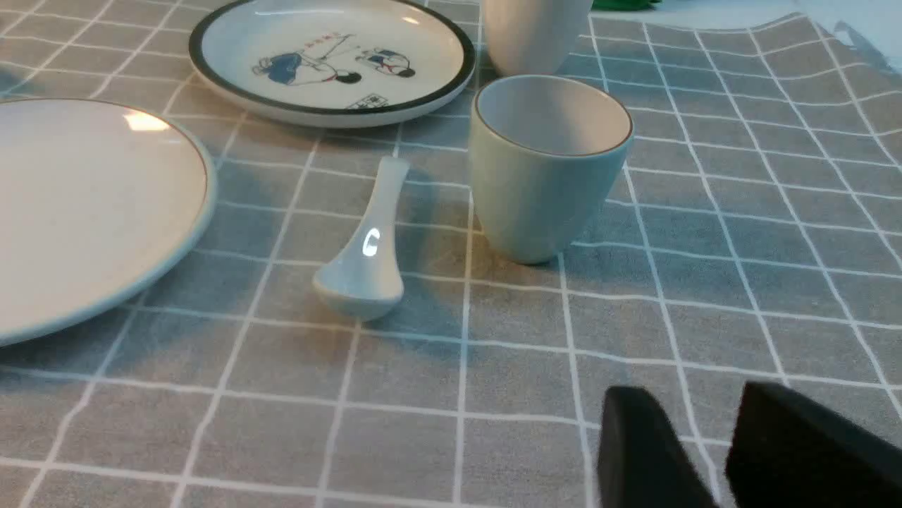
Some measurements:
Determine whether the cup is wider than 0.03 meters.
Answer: yes
